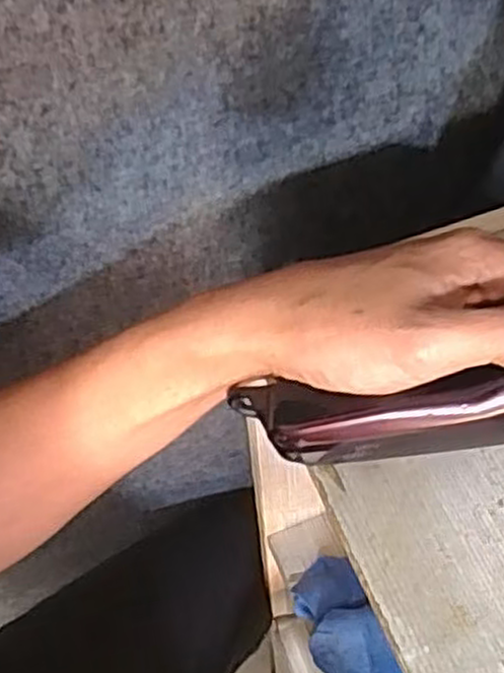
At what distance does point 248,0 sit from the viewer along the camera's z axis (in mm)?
402

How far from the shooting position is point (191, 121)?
440 millimetres

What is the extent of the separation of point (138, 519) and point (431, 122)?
459 millimetres

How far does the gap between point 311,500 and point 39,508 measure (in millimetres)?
246

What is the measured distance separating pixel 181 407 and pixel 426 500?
112 millimetres

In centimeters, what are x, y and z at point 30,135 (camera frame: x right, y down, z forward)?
(-10.6, -9.3, 41.4)

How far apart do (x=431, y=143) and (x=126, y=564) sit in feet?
1.469

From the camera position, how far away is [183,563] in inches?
28.45

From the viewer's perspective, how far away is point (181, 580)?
2.340 ft

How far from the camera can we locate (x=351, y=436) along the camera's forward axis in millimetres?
312

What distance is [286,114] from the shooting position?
1.519 feet

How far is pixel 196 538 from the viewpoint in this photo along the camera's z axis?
739 millimetres

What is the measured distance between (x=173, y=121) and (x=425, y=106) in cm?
16.2

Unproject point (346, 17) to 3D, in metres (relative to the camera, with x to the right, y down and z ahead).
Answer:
(0.049, -0.157, 0.431)

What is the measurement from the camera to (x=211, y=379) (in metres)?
0.329

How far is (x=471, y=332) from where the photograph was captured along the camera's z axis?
274 millimetres

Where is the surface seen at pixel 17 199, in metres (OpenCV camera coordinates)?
(-0.121, -0.067, 0.439)
